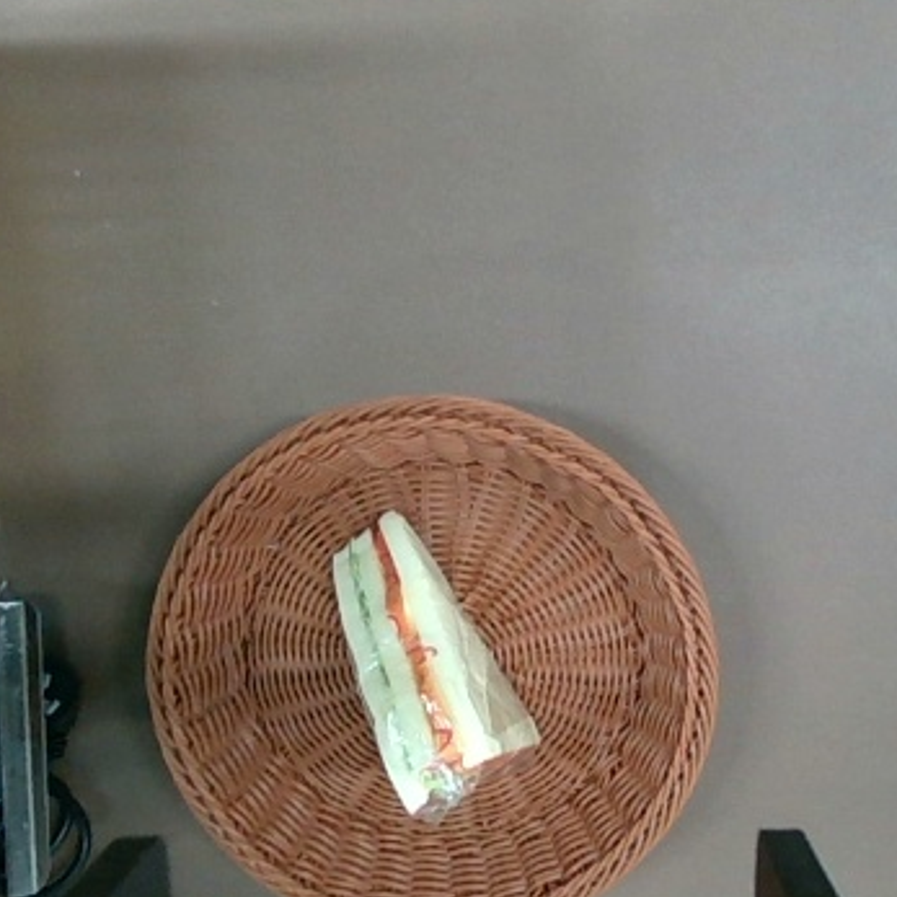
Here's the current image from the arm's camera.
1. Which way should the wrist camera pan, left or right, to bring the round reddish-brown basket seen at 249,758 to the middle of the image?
left
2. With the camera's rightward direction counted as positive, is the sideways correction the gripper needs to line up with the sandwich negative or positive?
negative
